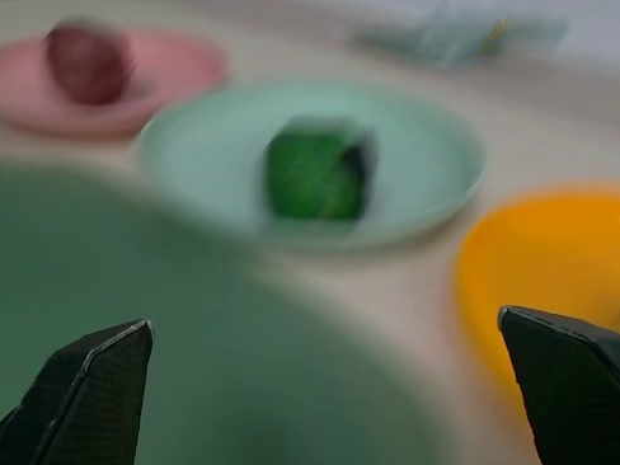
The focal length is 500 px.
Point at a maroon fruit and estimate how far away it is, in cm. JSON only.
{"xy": [87, 55], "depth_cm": 33.5}
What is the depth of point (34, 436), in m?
0.061
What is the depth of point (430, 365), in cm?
19.3
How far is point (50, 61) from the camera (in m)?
0.343
